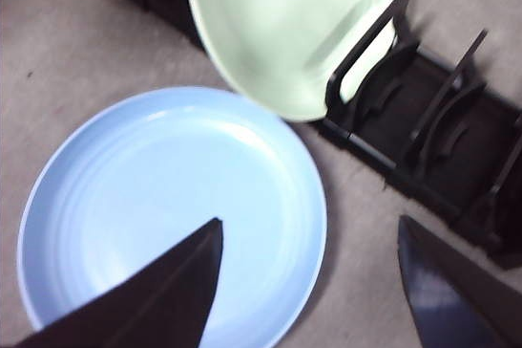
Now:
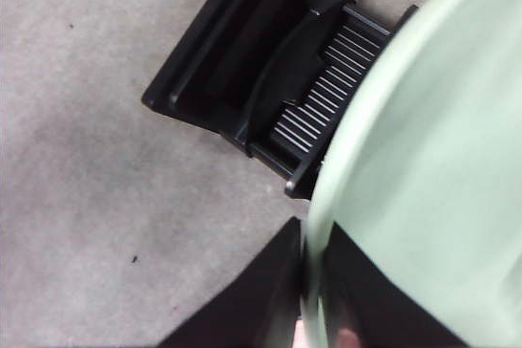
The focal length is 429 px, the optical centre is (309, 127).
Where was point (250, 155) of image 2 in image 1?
[146, 8]
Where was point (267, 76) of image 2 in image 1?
out of view
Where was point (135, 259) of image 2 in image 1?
[29, 73]
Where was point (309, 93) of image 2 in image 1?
out of view
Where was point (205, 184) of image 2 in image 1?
[104, 26]
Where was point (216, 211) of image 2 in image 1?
[110, 44]
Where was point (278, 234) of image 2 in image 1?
on the gripper
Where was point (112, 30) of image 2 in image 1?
out of view
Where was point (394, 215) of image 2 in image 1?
out of view
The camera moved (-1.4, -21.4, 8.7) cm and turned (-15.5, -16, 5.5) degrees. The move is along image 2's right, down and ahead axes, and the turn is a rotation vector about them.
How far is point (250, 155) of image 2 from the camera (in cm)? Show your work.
Same point in image 1: (146, 8)
Lens distortion: small
Corrected for the turn = (146, 8) rotated by (15.5, 16, -5.5) degrees = (246, -105)
Disparity in y = -105 - 155 = -260 px
Pixels from centre = -105 - 127 = -232 px
Depth = (focal length × move down - pixels from centre × move ahead) / disparity = (429 × (-21.4) - (-232) × 8.7) / (-260) = (-9180.6 - (-2018.4)) / (-260) = -7162.2 / (-260) = 27.5 cm
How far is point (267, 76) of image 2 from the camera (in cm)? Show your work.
Same point in image 1: out of view, so can't triangulate
Estimated depth ≈ 25.7 cm
